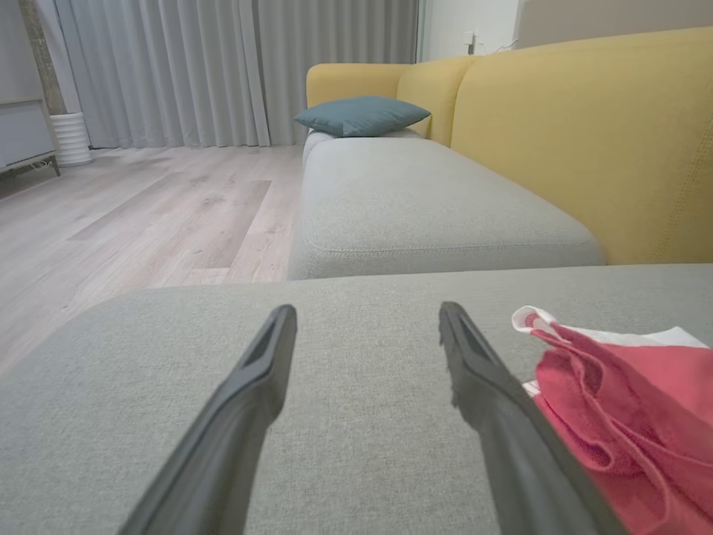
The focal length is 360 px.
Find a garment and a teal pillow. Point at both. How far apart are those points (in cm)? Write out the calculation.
Garment: at (662, 423), depth ≈ 14.8 cm
Teal pillow: at (362, 116), depth ≈ 155.5 cm
Gap across the image ≈ 79.2 cm
Depth gap = 155.5 − 14.8 = 140.7 cm
Straight-line distance = √(gap across the image² + depth gap²) = √(79.2² + 140.7²) = 161.5 cm
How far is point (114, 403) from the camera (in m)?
0.256
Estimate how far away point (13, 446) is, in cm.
22.7
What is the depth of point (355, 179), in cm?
84.8
